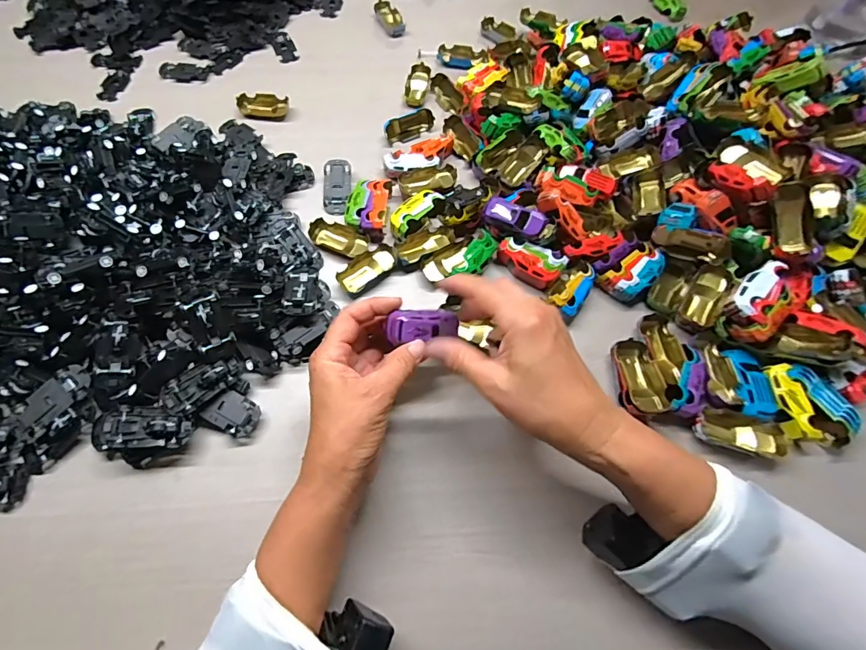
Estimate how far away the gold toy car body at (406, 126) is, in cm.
54.4
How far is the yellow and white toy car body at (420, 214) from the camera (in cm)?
47.7
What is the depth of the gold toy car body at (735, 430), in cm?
36.9
